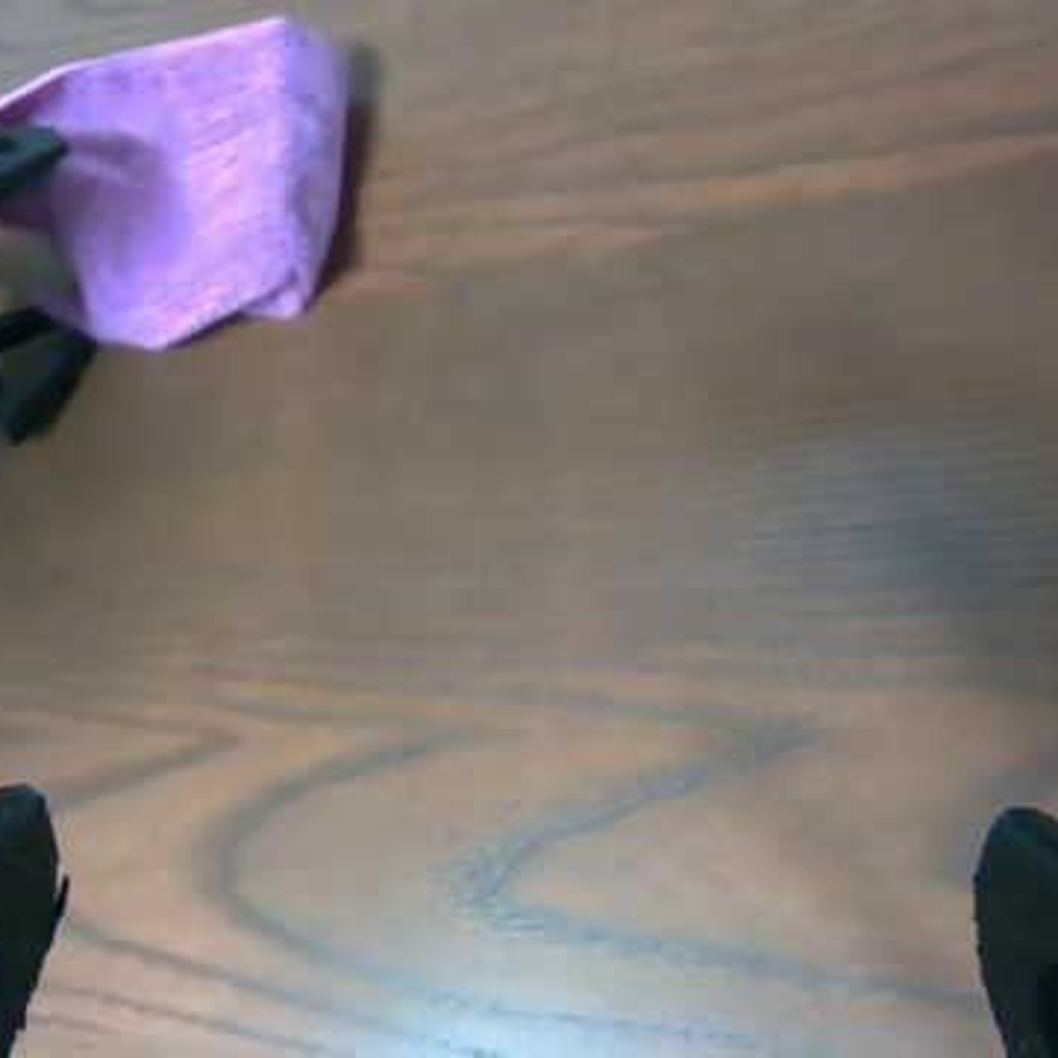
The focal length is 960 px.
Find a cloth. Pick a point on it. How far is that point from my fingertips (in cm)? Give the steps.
Where the fingertips would meet: at (509, 875), depth: about 9.5 cm
Cloth: at (183, 207), depth: about 39.1 cm
Forward = object depth - fingertip depth = 39.1 - 9.5 = 29.6 cm
Right of the fingertips: about -13.5 cm
Down from the fingertips: about -16.6 cm
Total distance = sqrt(forward^2 + right^2 + down^2) = sqrt(29.6^2 + (-13.5)^2 + (-16.6)^2) = 36.5 cm
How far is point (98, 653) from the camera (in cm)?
36.8
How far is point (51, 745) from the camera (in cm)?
36.1
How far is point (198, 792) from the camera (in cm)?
33.0
